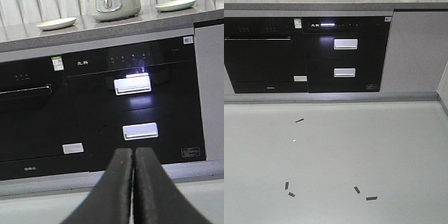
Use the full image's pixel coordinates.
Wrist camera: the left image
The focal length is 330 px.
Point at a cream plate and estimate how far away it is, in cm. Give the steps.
Pixel: (56, 22)
Edge pixels: (38, 27), (76, 20)
Span in pixels = √((76 − 38)² + (27 − 20)²) = 39 px
Physical span ≈ 17.8 cm
Distance = focal length × physical span ÷ span in pixels = 330 × 17.8 ÷ 39 = 150.6 cm
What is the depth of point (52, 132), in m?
1.61
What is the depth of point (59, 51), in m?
1.46
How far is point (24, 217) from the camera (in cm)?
158.9
